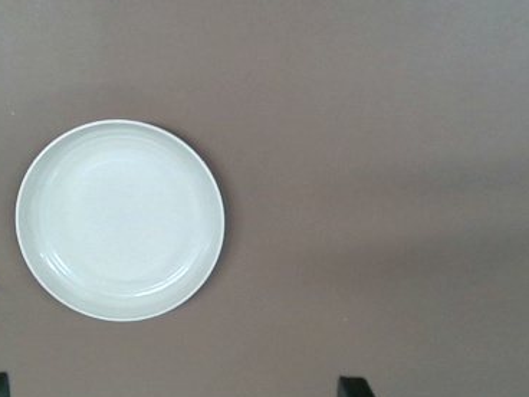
the beige plate width estimate (m) = 0.20
camera depth of the beige plate (m) = 0.55
